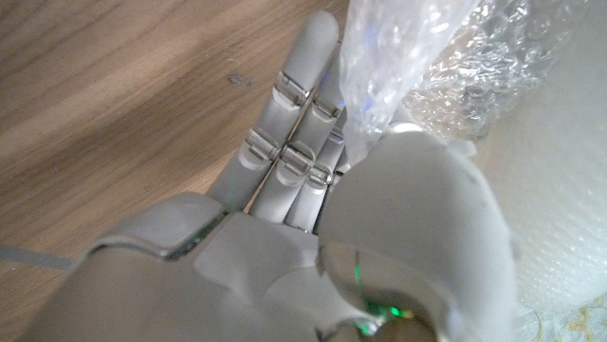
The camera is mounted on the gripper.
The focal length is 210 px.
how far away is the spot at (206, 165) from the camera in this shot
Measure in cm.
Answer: 25.0 centimetres
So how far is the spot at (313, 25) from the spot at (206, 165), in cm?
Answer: 21.5 centimetres
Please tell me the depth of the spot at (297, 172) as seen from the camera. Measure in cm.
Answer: 9.6 centimetres
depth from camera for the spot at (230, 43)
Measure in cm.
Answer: 18.5 centimetres
